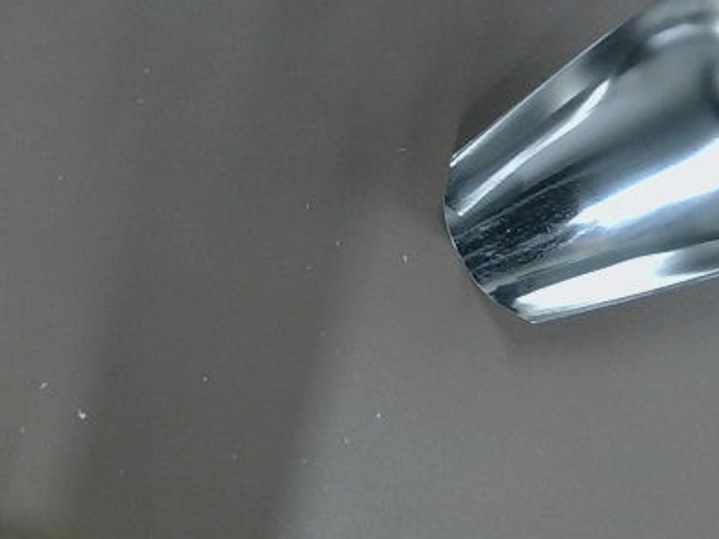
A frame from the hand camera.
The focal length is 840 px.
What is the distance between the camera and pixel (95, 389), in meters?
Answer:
0.341
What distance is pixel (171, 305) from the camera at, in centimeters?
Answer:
33.7
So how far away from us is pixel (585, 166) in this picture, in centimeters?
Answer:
29.9
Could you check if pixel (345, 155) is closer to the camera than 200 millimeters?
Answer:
no
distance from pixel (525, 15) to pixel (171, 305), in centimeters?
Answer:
17.9
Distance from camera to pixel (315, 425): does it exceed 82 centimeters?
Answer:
no
